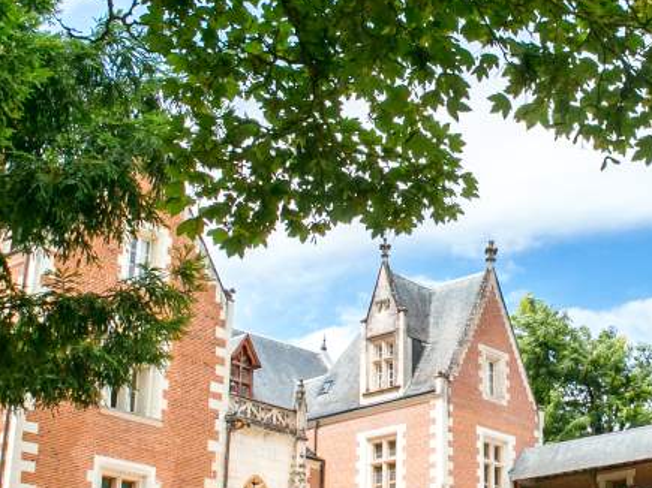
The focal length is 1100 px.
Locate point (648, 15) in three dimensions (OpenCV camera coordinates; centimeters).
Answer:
(173, -123, 580)

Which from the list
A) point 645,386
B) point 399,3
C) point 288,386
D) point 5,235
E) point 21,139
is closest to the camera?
point 399,3

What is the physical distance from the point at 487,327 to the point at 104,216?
25.5 meters

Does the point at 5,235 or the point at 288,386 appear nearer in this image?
the point at 5,235

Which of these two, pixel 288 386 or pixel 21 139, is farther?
pixel 288 386

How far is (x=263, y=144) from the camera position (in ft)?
23.3

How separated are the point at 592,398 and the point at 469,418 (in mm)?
15010

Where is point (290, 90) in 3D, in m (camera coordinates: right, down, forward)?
(-0.21, -0.94, 6.83)

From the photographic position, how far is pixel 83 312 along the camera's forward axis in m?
9.04

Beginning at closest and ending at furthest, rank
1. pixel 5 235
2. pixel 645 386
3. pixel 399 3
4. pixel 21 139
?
pixel 399 3
pixel 21 139
pixel 5 235
pixel 645 386

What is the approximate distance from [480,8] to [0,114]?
4379 millimetres

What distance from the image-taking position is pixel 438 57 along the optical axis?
19.9 feet

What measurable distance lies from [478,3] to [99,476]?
59.0 ft

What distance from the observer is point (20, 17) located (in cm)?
936

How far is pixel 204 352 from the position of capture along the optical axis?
982 inches

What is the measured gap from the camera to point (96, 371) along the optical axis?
10.2 meters

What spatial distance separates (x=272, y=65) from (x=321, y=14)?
2.05 ft

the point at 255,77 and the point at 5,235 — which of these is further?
the point at 5,235

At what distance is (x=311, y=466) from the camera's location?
33958 millimetres

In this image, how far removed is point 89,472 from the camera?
21.9 meters

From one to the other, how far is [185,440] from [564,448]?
14.6 metres

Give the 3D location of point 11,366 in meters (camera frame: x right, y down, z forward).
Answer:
(-2.36, 0.93, 8.70)

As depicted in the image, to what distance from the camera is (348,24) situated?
6.03 m
